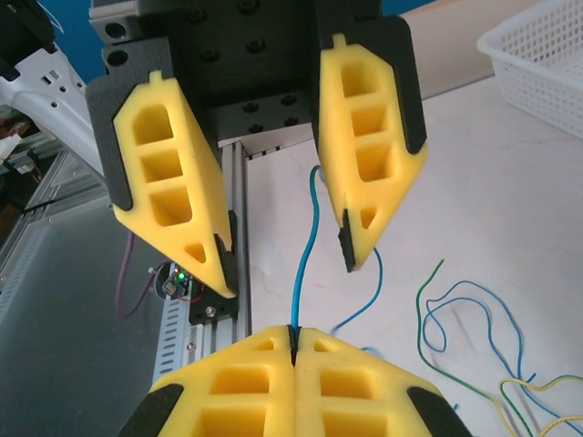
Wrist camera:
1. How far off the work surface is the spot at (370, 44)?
0.342 meters.
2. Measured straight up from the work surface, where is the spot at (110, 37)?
0.366 meters.
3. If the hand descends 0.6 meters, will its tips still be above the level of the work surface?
No.
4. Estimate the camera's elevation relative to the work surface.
0.388 meters.
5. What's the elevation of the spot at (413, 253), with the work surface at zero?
0.000 meters.
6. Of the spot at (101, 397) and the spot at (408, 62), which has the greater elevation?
The spot at (408, 62).
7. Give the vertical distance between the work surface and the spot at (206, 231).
0.324 meters.
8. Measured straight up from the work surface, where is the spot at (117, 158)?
0.346 meters.
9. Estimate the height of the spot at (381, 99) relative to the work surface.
0.332 meters.
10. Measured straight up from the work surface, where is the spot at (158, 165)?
0.339 meters.
